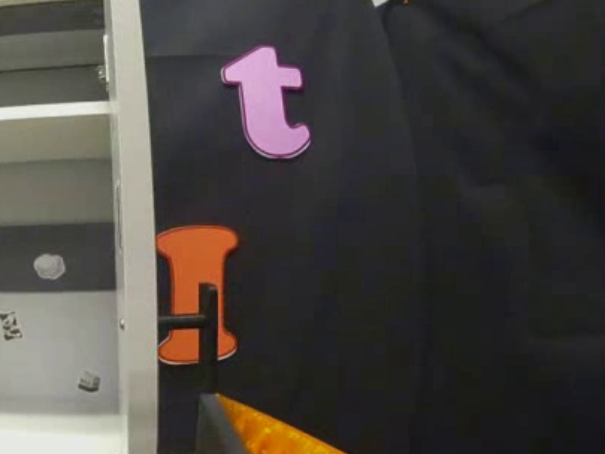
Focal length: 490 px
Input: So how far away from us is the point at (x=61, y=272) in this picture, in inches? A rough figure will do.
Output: 23 in
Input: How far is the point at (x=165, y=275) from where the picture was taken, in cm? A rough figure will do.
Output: 76 cm
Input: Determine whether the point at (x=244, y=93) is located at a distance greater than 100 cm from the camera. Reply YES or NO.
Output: NO
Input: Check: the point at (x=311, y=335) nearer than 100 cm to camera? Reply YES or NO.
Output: YES
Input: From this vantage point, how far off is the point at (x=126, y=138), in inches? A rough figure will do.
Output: 8 in
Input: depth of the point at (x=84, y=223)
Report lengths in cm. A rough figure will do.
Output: 60 cm
